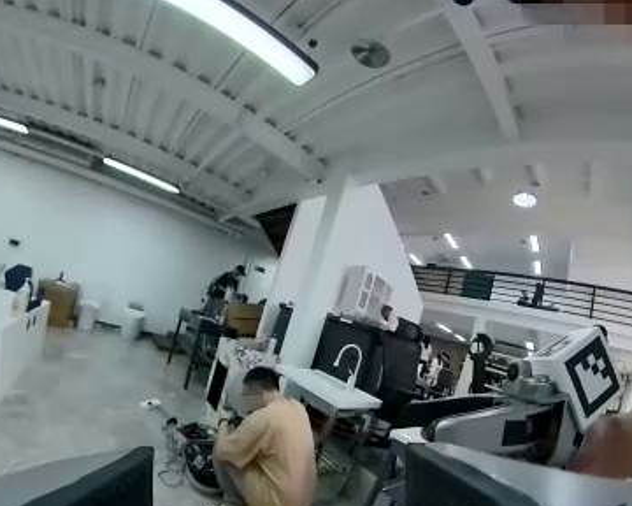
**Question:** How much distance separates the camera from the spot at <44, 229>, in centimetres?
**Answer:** 336.1 centimetres

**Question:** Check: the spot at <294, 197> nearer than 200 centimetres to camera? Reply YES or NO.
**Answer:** NO

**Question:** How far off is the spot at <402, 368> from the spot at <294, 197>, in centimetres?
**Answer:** 244.7 centimetres

